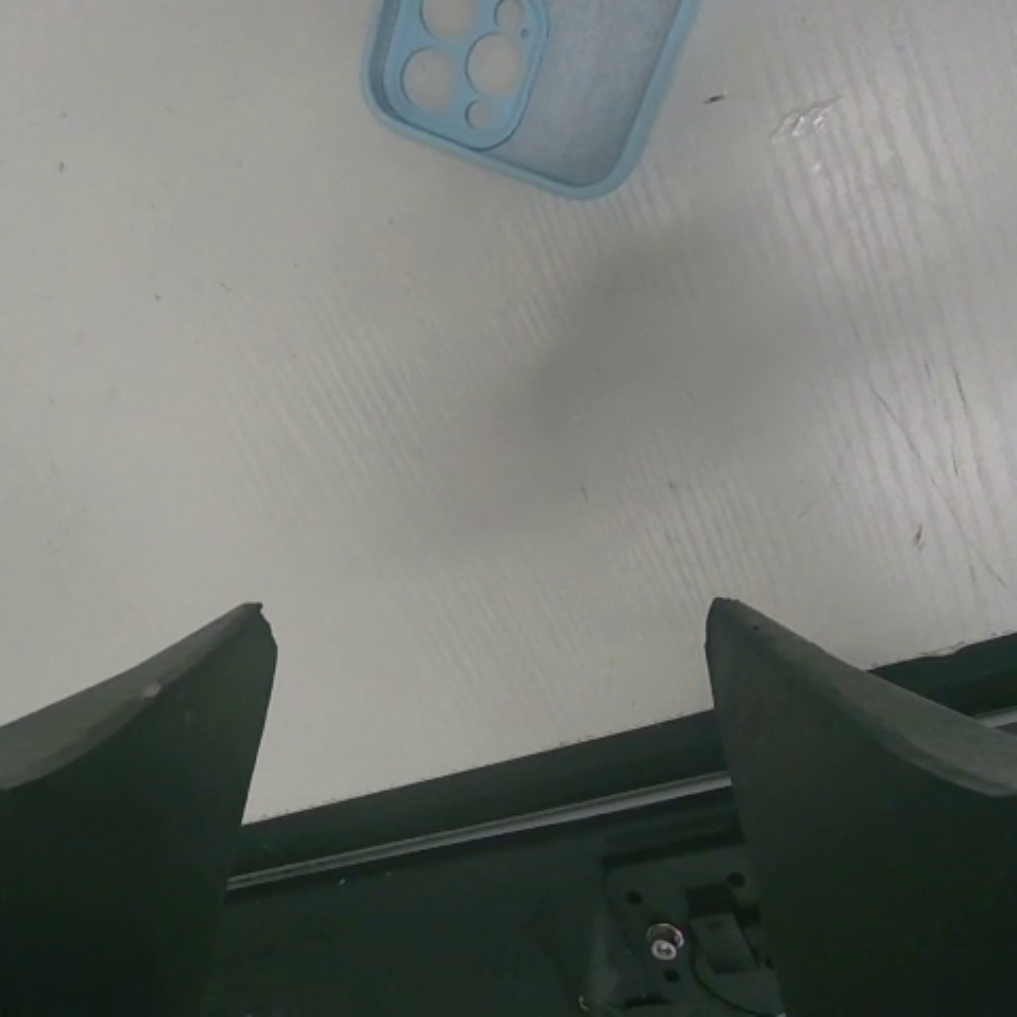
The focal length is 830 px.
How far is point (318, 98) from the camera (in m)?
0.248
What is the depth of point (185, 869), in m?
0.107
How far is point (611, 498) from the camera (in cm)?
27.2
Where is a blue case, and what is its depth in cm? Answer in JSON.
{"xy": [543, 90], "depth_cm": 23.2}
